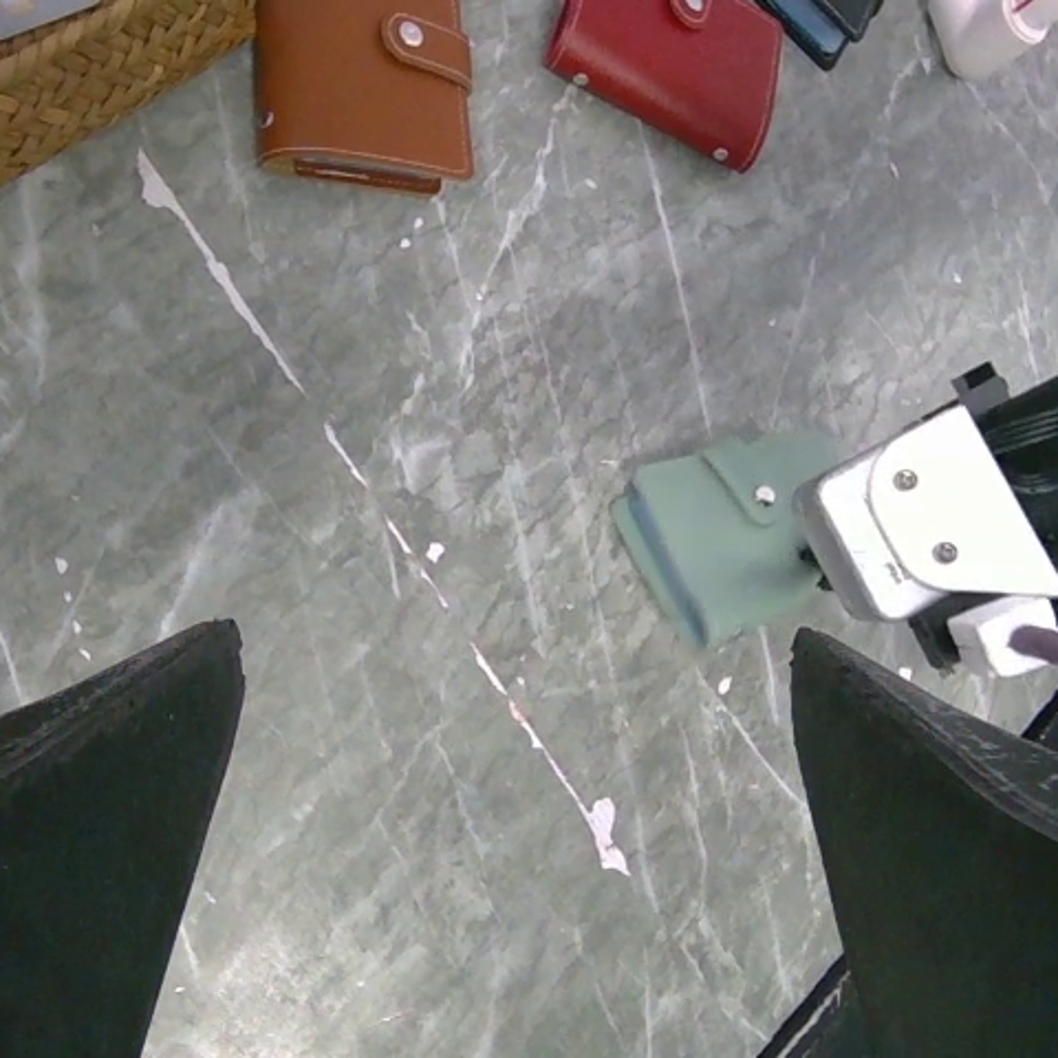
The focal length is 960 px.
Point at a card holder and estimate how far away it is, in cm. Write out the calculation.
Pixel: (362, 60)
Endpoints: (256, 98), (468, 98)
Size in pixels = 468 - 256 = 212 px
True size ~ 8.0 cm
Distance = focal length * true size / size in pixels = 960 * 8.0 / 212 = 36.2 cm
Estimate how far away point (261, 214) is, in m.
0.351
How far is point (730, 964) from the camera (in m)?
0.401
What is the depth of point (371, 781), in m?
0.344
